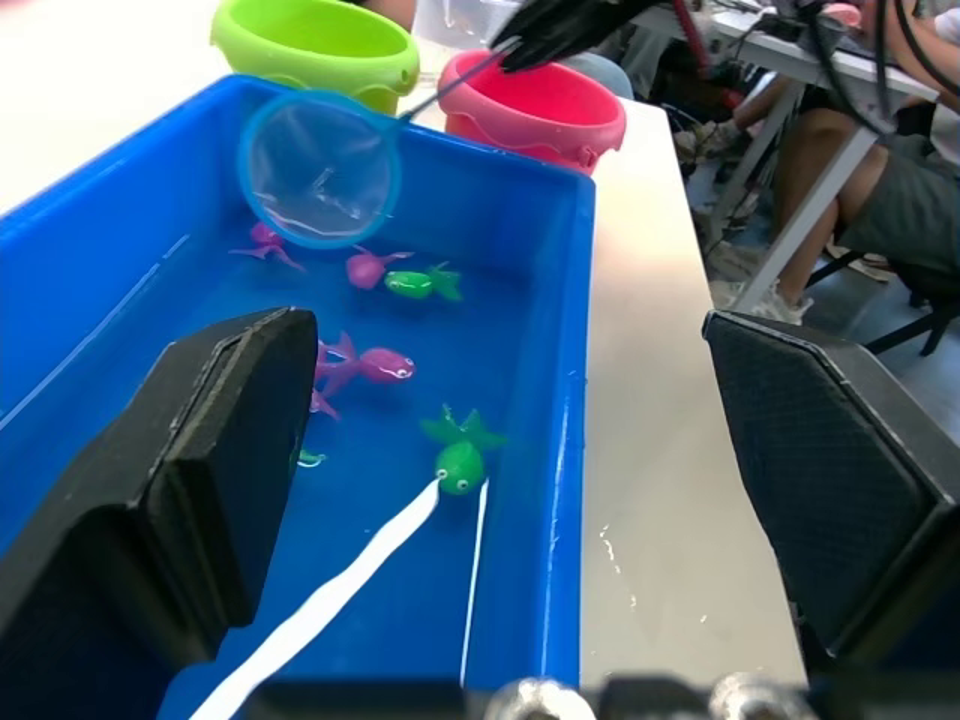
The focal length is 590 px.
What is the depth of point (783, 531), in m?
0.076
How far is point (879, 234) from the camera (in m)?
1.229
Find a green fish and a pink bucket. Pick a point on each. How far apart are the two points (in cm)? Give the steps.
Green fish: at (458, 468), depth ≈ 21.1 cm
Pink bucket: at (495, 108), depth ≈ 29.2 cm
Gap across the image ≈ 16.4 cm
Depth gap = 29.2 - 21.1 = 8.1 cm
Distance = √(gap across the image² + depth gap²) = √(16.4² + 8.1²) = 18.3 cm
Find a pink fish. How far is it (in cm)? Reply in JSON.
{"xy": [365, 269], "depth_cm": 28.4}
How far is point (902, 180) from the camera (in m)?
1.172
